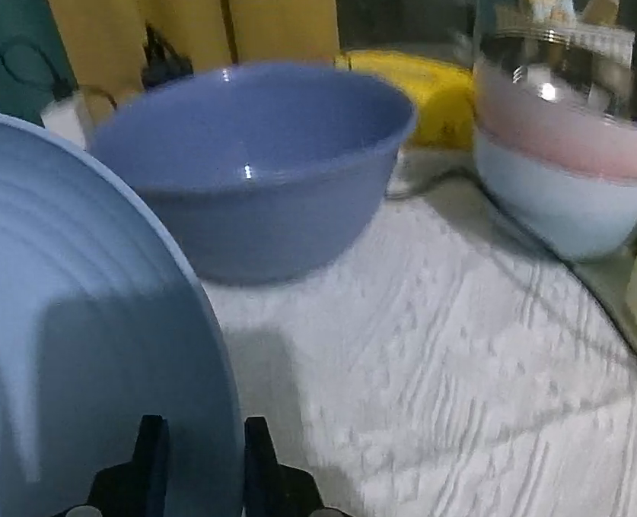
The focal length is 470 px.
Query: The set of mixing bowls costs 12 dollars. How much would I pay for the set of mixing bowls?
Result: The set of mixing bowls costs 12 dollars.
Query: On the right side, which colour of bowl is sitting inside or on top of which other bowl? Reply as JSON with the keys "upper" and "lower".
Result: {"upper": "pink bowl", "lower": "pale blue bowl"}
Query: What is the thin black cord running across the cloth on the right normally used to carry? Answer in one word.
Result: Electricity
Query: checking depth order, the spot at (55, 34) or the spot at (129, 132) nearer the camera?
Result: The spot at (129, 132)
Query: Estimate the distance between the camera and the spot at (522, 99). Measure in inches.
Result: 7.6 inches
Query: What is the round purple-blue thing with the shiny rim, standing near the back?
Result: A bowl
Query: Camera distance of the desk at (475, 388), in inches?
Result: 7.3 inches
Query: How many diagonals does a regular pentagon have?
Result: A regular pentagon has five diagonals.
